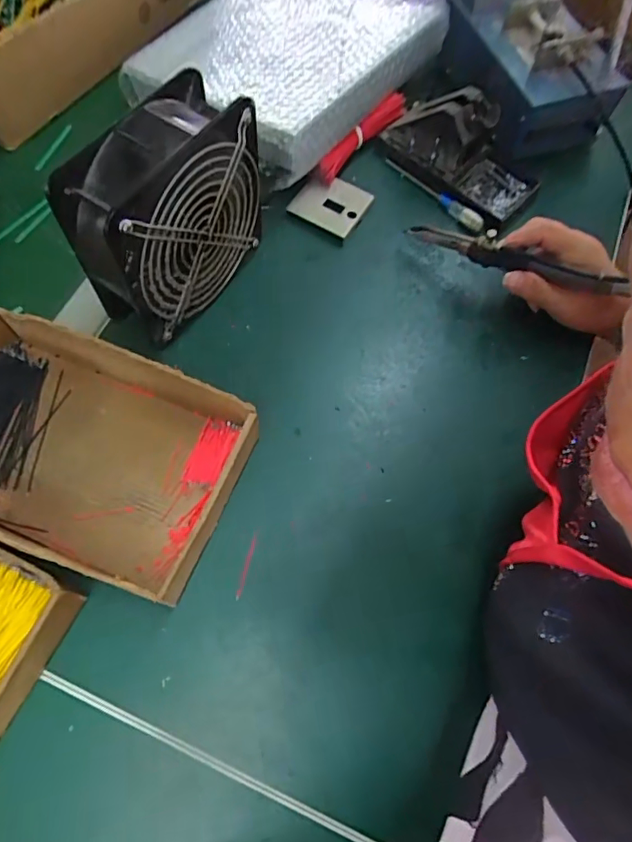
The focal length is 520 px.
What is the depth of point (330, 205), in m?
0.496
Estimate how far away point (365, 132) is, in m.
0.511
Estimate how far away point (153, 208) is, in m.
0.367
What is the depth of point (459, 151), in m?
0.467
